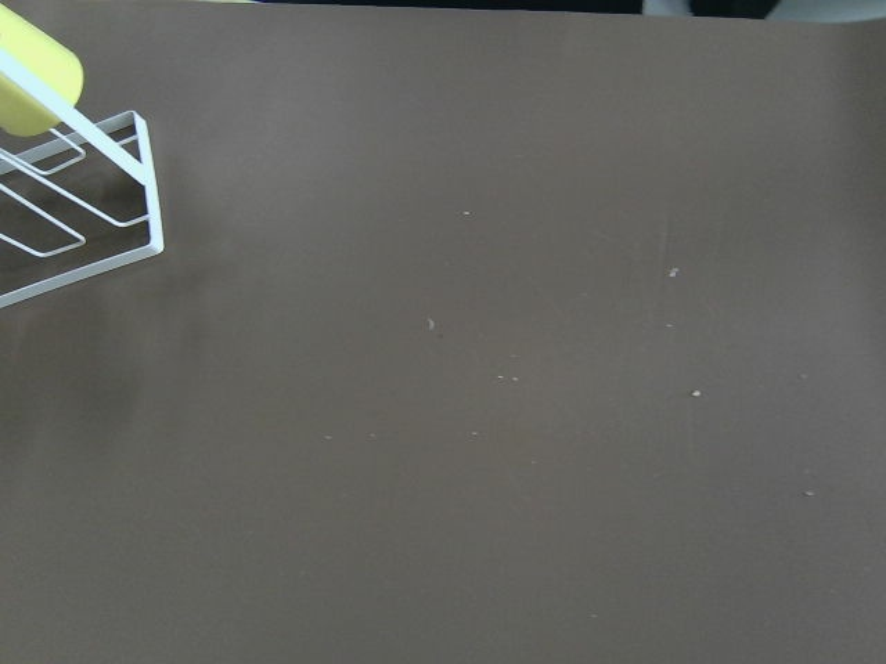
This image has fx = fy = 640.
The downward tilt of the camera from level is 70 degrees.
